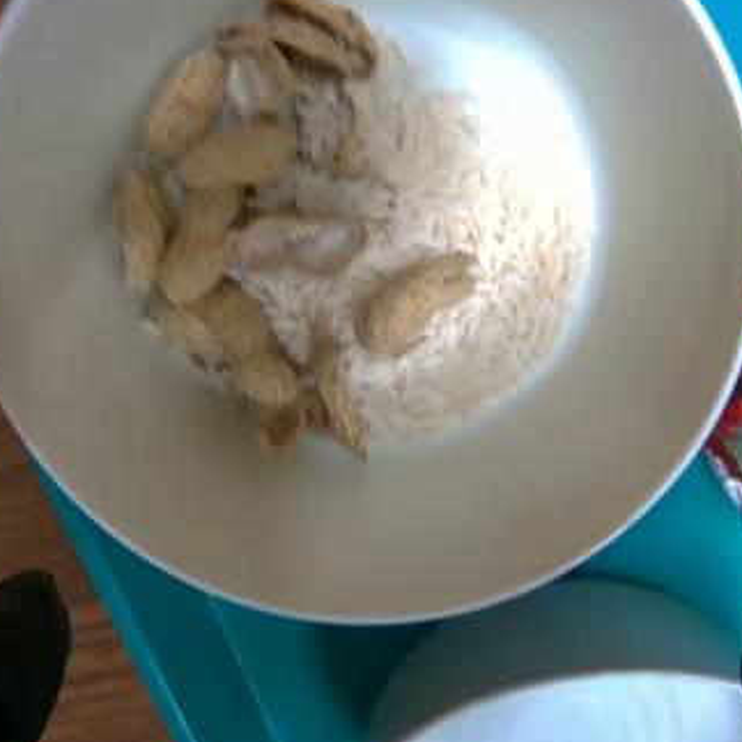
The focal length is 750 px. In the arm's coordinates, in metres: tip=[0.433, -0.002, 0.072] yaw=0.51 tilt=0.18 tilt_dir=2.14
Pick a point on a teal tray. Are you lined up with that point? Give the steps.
Teal tray: at (265, 681)
Where the gripper would land: (407, 422)
Offset right in the picture ≈ -0.035 m
Offset up in the picture ≈ -0.075 m
Picture right, in the arm's axes = (cos(yaw), sin(yaw)) = (cos(0.51), sin(0.51)) = (0.873, 0.488)
Picture up, in the arm's axes = (-sin(yaw), cos(yaw)) = (-0.488, 0.873)
Move = offset right × picture right + offset up × picture up = -0.035 × (0.873, 0.488) + (-0.075) × (-0.488, 0.873) = (0.006, -0.083) m
Goal = tip + move = (0.433, -0.002) + (0.006, -0.083) = (0.439, -0.085) m
Distance to move = √(0.006² + (-0.083)²) = 0.083 m
Lined up (within 0.02 m)? 0.083 ≥ 0.02, so no
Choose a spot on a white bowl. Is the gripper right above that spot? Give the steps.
White bowl: at (414, 536)
Where the gripper would land: (407, 422)
Offset right in the picture ≈ 0.002 m
Offset up in the picture ≈ -0.015 m
Picture right, in the arm's axes = (cos(yaw), sin(yaw)) = (cos(0.51), sin(0.51)) = (0.873, 0.488)
Picture up, in the arm's axes = (-sin(yaw), cos(yaw)) = (-0.488, 0.873)
Move = offset right × picture right + offset up × picture up = 0.002 × (0.873, 0.488) + (-0.015) × (-0.488, 0.873) = (0.009, -0.012) m
Goal = tip + move = (0.433, -0.002) + (0.009, -0.012) = (0.442, -0.014) m
Distance to move = √(0.009² + (-0.012)²) = 0.015 m
Lined up (within 0.02 m)? 0.015 < 0.02, so yes
